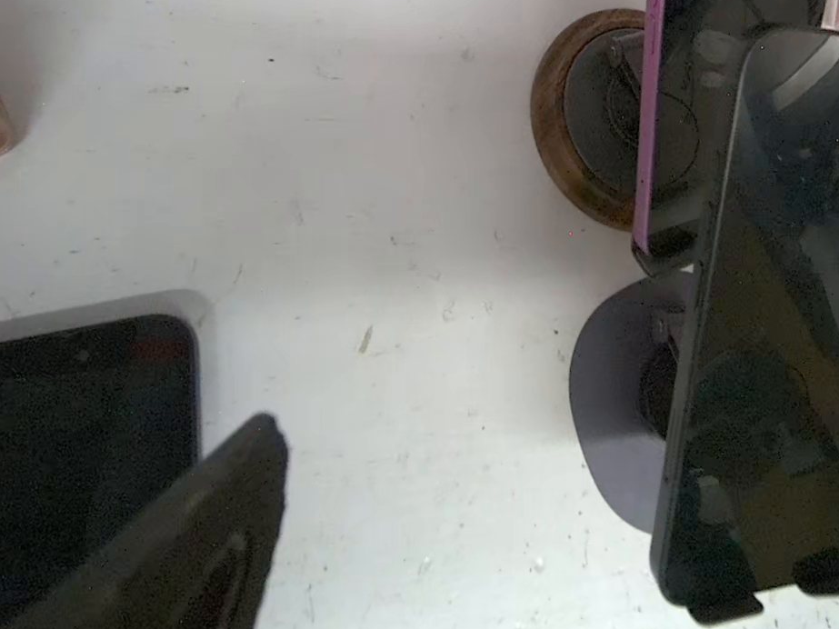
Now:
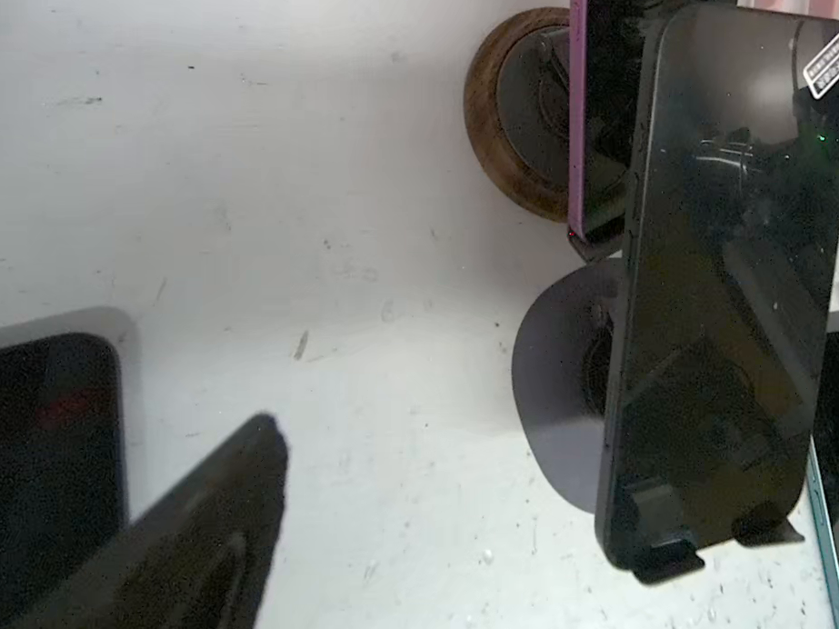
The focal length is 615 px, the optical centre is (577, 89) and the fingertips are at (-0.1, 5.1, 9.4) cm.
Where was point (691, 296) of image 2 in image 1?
[762, 326]
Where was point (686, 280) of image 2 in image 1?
[758, 309]
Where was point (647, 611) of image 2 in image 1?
out of view
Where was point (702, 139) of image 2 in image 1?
[783, 165]
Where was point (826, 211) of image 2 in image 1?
out of view
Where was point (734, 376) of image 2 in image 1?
[806, 414]
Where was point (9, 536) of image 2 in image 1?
[98, 505]
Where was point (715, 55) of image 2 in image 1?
[801, 80]
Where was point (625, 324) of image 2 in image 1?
[692, 352]
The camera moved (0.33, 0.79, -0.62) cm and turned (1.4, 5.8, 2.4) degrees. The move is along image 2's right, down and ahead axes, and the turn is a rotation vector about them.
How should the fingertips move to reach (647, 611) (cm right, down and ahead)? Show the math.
Same point in image 1: out of view, so can't triangulate
Depth by eye ≈ 21.8 cm
Right of the camera ≈ 2.5 cm
Down from the camera ≈ 17.3 cm
Offset = (right, down, depth) − fingertips = (2.5, 17.3, 21.8) − (-0.1, 5.1, 9.4) = (2.6, 12.2, 12.4) cm
Between the fingers? no
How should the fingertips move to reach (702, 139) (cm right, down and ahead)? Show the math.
Same point in image 1: (783, 165)
Lens distortion: small
Without the rotation = (783, 165) rotated by (-1.4, -5.8, -2.4) degrees = (720, 171)
Disparity in y = 171 − 139 = 32 px
Pixels from centre = 171 − 89 = 82 px
Depth = (focal length × move down − pixels from centre × move ahead) ÷ disparity = (615 × 0.79 − 82 × (-0.62)) ÷ 32 = (485.85 − (-50.84)) ÷ 32 = 536.69 ÷ 32 = 16.8 cm
Right of the camera = (x − centre x) × depth ÷ focal length = (702 − 577) × 16.8 ÷ 615 = 3.4 cm
Down from the camera = (y − centre y) × depth ÷ focal length = (139 − 89) × 16.8 ÷ 615 = 1.4 cm
Offset = (right, down, depth) − fingertips = (3.4, 1.4, 16.8) − (-0.1, 5.1, 9.4) = (3.5, -3.7, 7.4) cm
Between the fingers? no
